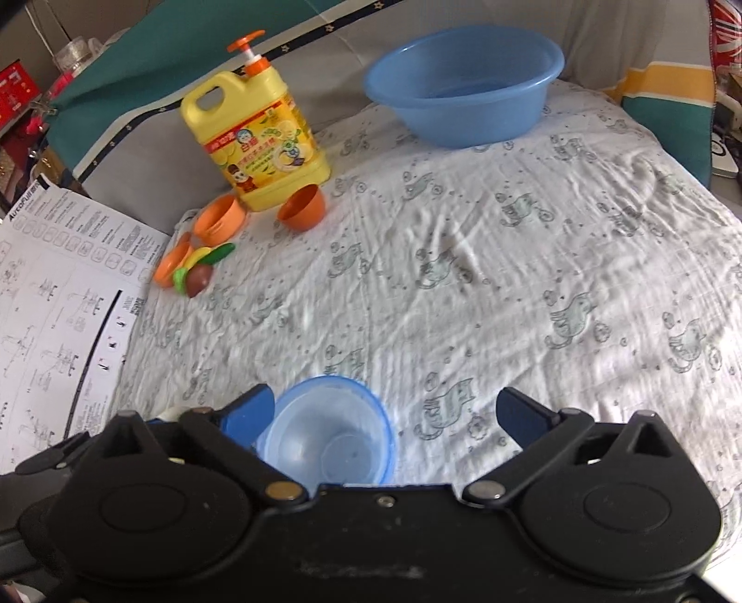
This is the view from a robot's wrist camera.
the small dark orange bowl at (302, 212) span across: 60 mm.
the yellow detergent jug at (256, 135) ↔ the small dark orange bowl at (302, 212) distance: 147 mm.
